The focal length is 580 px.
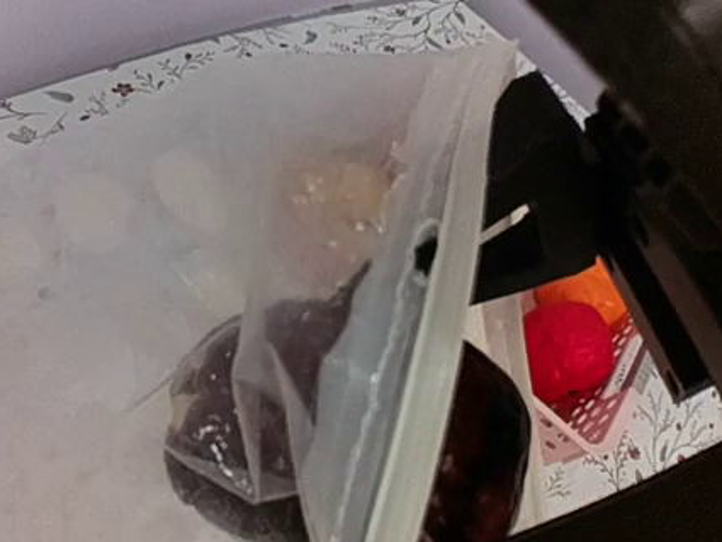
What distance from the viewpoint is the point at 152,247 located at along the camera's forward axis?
1.295 feet

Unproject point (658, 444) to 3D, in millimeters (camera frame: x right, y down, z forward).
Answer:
(251, 149, 434)

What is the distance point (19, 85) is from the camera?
0.440 m

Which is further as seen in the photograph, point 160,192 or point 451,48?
point 451,48

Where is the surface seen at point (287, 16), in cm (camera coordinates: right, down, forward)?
(-8.4, -29.1, 61.6)

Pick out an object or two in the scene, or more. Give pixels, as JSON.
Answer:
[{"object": "zipper", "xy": [427, 330]}]

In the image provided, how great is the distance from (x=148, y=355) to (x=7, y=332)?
97mm

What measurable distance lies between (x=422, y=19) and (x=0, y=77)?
1.618 feet

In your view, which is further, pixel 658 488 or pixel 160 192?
pixel 160 192

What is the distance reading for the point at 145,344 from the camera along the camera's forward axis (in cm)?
35.7

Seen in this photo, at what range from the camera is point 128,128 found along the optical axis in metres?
0.446

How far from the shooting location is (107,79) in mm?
469

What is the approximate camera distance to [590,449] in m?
0.316

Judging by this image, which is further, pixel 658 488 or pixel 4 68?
pixel 4 68

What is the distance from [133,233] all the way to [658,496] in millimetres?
384

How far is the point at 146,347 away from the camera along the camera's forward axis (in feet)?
1.168

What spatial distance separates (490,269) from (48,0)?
43.8 cm

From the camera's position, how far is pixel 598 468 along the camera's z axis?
0.404m
